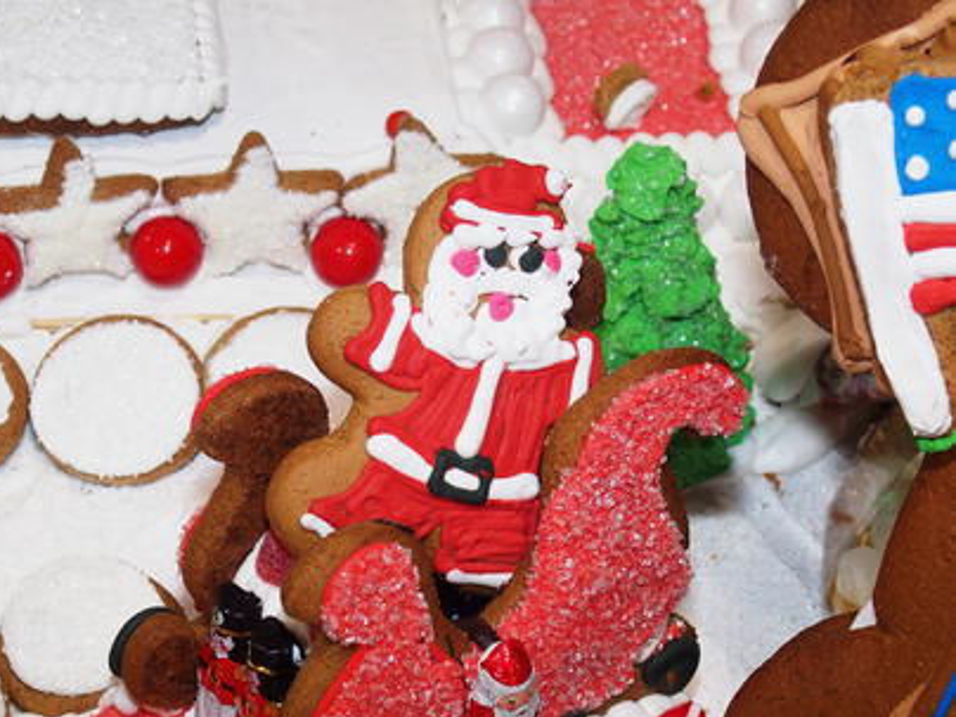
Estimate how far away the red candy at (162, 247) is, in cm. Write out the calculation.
Endpoints: (128, 251), (204, 251)
Real size ~ 2.5 cm
Size in the image = 204 - 128 = 76 px
Focal length ~ 2620 px
Distance from the camera = focal length * real size / size in the image = 2620 * 2.5 / 76 = 86.2 cm
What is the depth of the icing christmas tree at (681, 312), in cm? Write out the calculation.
Endpoints: (619, 154), (723, 473)
Real size ~ 10.2 cm
Size in the image = sqrt((723 - 619)**2 + (473 - 154)**2) = 336 px
Distance from the camera = focal length * real size / size in the image = 2620 * 10.2 / 336 = 79.5 cm
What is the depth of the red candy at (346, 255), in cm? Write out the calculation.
Endpoints: (308, 250), (384, 250)
Real size ~ 2.5 cm
Size in the image = 384 - 308 = 76 px
Distance from the camera = focal length * real size / size in the image = 2620 * 2.5 / 76 = 86.2 cm
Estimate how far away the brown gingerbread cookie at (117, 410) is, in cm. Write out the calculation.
Endpoints: (30, 389), (204, 389)
Real size ~ 5.6 cm
Size in the image = 204 - 30 = 174 px
Distance from the camera = focal length * real size / size in the image = 2620 * 5.6 / 174 = 84.3 cm
